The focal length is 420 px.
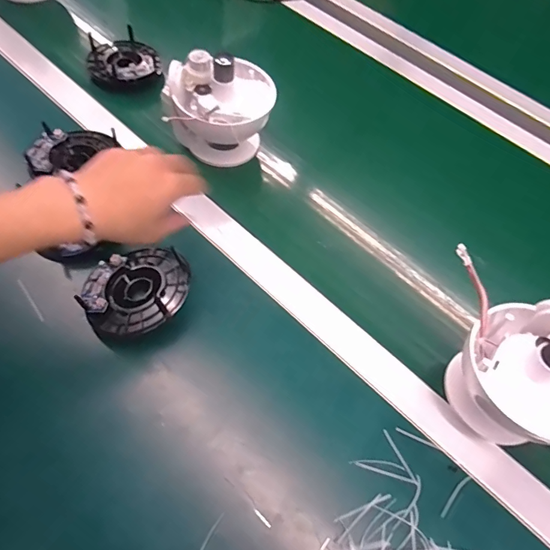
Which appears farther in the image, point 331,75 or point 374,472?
point 331,75

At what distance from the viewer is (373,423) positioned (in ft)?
1.24

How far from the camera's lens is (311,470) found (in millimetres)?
352

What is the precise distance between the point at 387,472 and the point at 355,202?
2.877 feet

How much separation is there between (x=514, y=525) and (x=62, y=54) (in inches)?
42.87

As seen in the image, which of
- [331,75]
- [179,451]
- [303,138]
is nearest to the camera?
[179,451]

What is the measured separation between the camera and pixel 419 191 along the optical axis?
1085 mm

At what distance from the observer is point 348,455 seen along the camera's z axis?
0.36 meters

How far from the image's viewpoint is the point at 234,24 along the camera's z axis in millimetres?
902

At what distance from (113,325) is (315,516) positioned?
236 mm

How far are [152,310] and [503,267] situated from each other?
933 millimetres

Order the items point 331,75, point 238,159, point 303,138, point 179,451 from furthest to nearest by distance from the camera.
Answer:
point 303,138, point 331,75, point 238,159, point 179,451

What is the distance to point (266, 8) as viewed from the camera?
2.796 ft

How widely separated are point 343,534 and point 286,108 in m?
0.91

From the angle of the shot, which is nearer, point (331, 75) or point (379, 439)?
point (379, 439)

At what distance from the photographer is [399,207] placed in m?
1.11

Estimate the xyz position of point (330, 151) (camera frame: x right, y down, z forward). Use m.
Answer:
(0.142, -0.318, 1.090)

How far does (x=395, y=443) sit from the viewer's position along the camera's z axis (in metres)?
0.37

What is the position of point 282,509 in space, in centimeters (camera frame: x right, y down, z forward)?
(0.6, 18.8, 33.3)

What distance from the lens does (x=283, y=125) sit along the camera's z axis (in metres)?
1.04

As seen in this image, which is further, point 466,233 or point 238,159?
point 466,233

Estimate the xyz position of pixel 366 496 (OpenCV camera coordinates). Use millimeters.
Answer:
(75, 183, 343)

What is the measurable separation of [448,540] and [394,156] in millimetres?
916
